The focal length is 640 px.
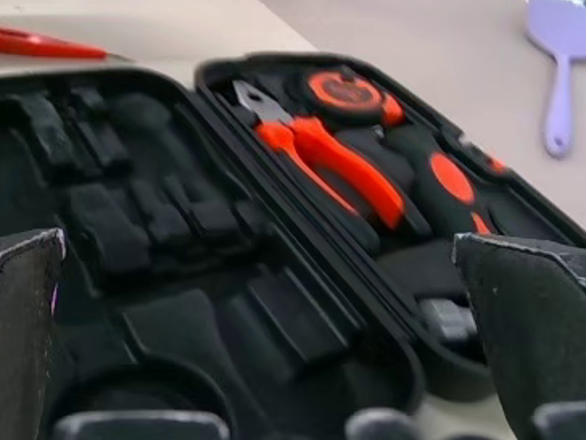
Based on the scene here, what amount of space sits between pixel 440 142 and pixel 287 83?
98 mm

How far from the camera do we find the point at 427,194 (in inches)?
12.96

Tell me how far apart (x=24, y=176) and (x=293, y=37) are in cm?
28.7

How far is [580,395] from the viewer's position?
0.07 metres

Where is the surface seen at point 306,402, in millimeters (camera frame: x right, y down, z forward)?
(5, 65, 227)

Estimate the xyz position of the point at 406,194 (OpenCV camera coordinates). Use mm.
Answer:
(55, -13, 323)

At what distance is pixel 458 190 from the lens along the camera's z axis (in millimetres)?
332

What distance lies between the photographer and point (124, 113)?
0.33m

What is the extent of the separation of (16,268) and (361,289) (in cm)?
19.3

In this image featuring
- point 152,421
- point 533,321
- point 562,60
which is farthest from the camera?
point 562,60

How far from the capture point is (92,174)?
301mm

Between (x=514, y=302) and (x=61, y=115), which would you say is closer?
(x=514, y=302)

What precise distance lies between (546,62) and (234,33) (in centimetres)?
30.1

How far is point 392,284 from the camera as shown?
0.27 meters

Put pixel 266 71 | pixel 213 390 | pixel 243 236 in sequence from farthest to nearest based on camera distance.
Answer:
pixel 266 71, pixel 243 236, pixel 213 390

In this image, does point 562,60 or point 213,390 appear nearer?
point 213,390

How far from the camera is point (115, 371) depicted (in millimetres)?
210

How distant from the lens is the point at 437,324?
26.4 centimetres

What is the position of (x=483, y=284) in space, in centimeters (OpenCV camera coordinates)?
(2.8, 0.9, 9.7)

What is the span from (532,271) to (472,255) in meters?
0.02

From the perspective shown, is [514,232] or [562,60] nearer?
[514,232]

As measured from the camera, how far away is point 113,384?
208 mm
